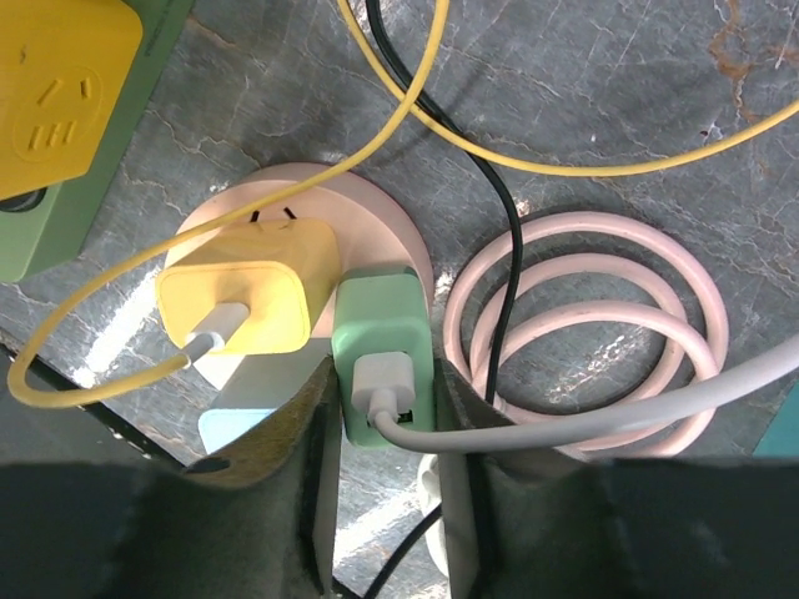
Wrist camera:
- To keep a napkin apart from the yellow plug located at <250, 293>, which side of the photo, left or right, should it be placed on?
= right
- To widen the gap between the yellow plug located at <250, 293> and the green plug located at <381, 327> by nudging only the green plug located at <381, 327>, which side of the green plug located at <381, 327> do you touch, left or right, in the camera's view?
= left
